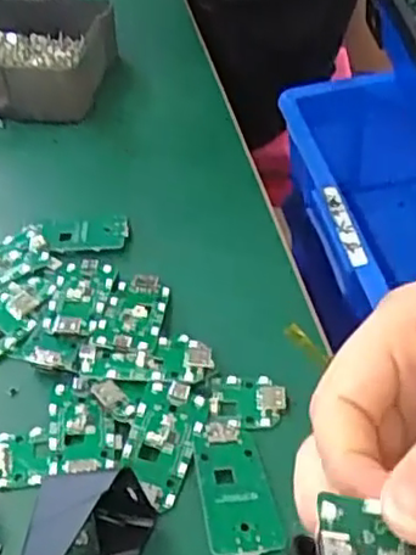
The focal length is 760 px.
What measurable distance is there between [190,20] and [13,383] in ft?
1.310

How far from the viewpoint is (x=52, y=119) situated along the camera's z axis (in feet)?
1.855

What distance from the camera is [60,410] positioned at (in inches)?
14.27

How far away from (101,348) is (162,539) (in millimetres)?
103

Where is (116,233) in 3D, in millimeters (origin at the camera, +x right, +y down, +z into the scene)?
(-56, -27, 456)

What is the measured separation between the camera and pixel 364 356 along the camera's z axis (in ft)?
0.745

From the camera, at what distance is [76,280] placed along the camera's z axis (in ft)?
1.404

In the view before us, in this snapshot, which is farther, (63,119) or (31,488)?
(63,119)

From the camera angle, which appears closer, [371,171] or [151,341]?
[151,341]

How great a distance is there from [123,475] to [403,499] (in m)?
0.145

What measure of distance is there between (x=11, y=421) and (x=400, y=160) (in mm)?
598

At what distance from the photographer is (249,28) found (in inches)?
34.35

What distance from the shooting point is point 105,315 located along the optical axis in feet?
1.316

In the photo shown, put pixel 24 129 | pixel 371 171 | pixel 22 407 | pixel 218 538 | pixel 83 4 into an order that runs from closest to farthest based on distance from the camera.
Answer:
pixel 218 538, pixel 22 407, pixel 24 129, pixel 83 4, pixel 371 171

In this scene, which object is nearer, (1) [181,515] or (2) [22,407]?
(1) [181,515]

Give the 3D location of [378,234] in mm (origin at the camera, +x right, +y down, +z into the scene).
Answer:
(186, -47, 833)

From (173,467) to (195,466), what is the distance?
0.011 metres

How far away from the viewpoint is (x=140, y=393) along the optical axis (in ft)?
1.184

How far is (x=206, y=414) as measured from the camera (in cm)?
35.8

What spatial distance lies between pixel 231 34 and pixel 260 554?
68.2cm

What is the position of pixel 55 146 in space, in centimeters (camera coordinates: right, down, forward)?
(-10.9, -9.3, 53.6)

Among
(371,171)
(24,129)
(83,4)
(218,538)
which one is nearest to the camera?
(218,538)

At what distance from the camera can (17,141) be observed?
54.1 cm
